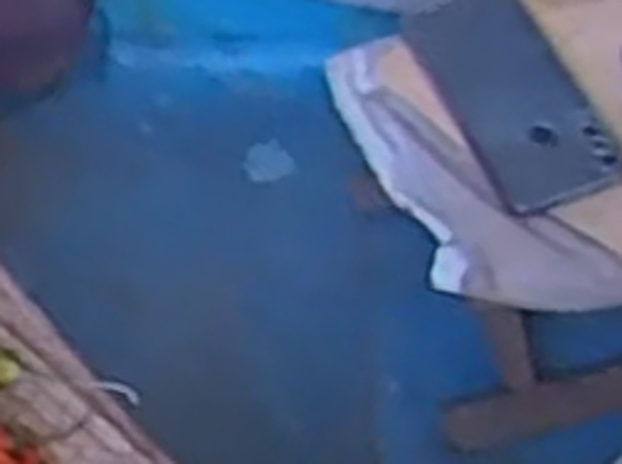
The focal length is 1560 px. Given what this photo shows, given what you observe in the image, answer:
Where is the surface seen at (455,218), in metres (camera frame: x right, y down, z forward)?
(0.082, -0.008, 0.909)

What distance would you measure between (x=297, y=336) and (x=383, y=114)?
169 millimetres

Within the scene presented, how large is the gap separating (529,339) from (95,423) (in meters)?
0.476

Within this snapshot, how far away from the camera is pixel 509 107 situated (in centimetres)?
95.1

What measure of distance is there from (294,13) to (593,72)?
276mm

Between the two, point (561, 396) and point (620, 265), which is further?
point (561, 396)

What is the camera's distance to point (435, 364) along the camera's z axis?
103.4 centimetres

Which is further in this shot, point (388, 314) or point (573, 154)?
point (388, 314)

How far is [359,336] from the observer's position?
1.054 m

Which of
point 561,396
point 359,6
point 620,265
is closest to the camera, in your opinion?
point 620,265

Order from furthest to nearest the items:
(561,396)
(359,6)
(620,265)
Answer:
(359,6) > (561,396) > (620,265)

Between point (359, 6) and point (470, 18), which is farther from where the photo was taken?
point (359, 6)

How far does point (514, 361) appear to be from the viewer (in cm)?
101.9

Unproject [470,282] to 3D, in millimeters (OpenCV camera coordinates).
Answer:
(88, 28, 877)

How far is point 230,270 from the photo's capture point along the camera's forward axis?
1087 millimetres

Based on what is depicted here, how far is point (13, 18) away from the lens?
3.662 feet

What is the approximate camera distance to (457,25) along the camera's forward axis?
99.9cm

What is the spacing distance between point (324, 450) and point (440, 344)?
112 mm

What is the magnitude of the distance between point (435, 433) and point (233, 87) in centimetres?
34.0

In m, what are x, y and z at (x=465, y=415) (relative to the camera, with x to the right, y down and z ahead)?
(0.098, 0.117, 1.004)

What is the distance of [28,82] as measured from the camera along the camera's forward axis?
1.140 meters

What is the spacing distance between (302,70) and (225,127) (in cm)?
7.2

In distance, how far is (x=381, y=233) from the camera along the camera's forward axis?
111.0 cm
